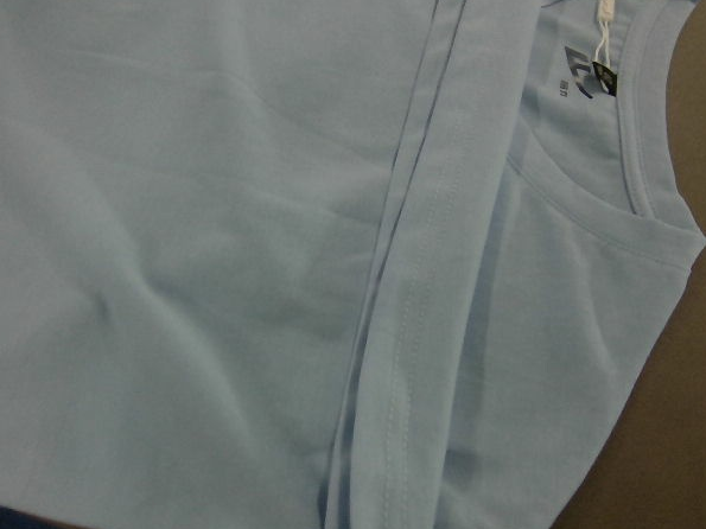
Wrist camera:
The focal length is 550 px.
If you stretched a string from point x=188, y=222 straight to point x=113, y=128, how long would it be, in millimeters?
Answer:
61 mm
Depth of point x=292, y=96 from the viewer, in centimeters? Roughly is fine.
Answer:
26 cm
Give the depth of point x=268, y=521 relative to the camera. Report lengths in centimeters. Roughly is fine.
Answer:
18 cm
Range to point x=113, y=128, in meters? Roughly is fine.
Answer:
0.25 m
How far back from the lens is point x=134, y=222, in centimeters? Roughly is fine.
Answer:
23 cm
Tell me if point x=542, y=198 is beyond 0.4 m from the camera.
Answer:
no
